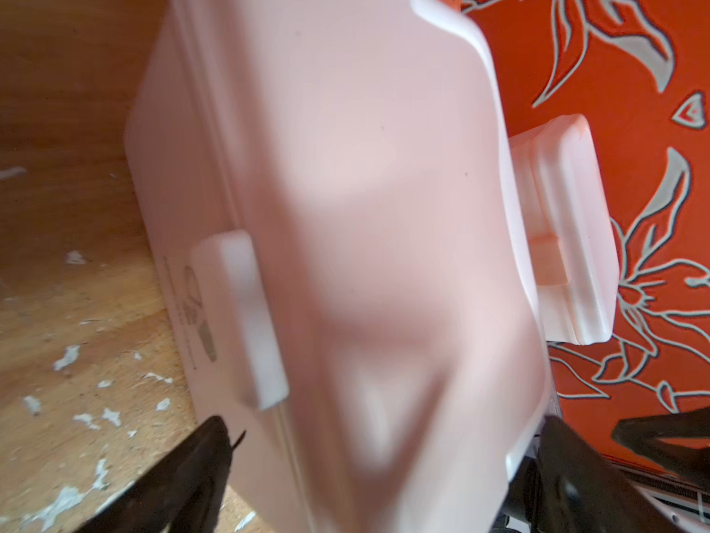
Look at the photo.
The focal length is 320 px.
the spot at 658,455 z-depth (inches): 7.1
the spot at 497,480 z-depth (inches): 5.0
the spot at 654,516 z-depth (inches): 2.3
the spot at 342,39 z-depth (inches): 3.5
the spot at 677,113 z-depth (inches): 14.8
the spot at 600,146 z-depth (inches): 17.6
